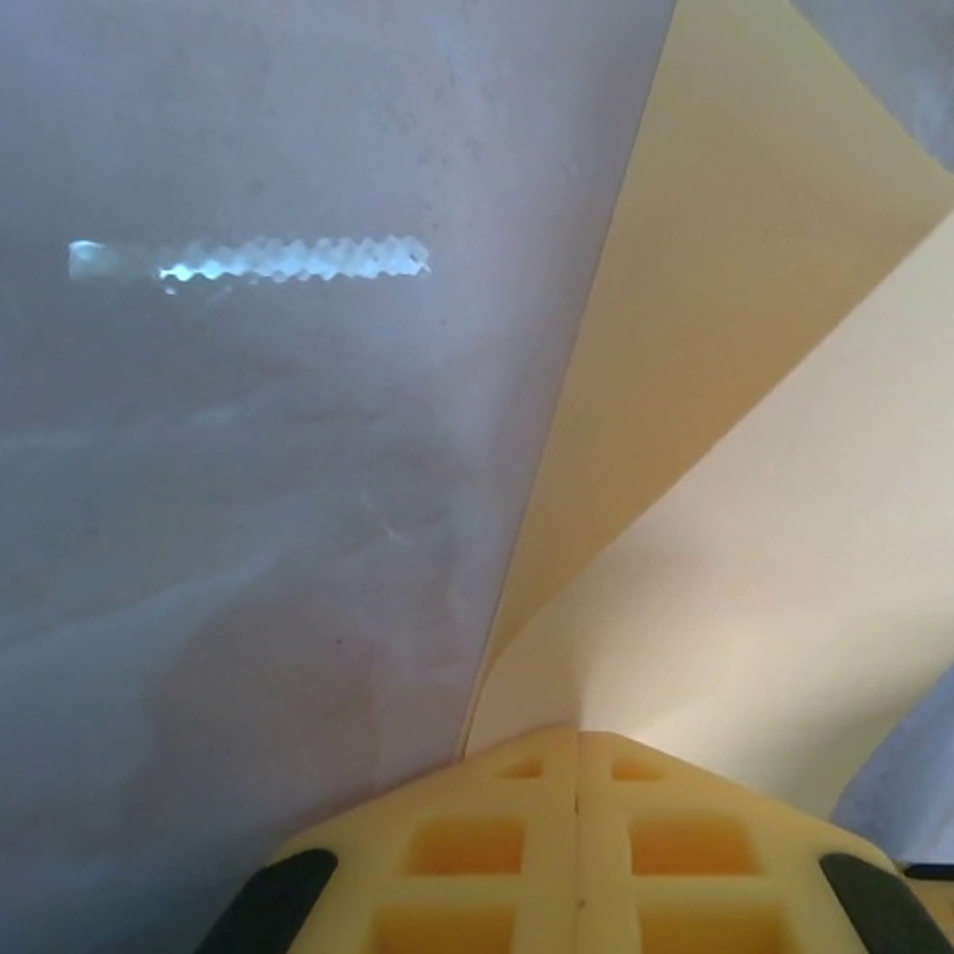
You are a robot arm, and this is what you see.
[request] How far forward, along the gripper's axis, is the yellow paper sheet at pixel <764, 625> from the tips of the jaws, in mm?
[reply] About 25 millimeters.
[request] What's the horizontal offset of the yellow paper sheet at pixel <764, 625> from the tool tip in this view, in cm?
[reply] Right 2.7 centimeters.
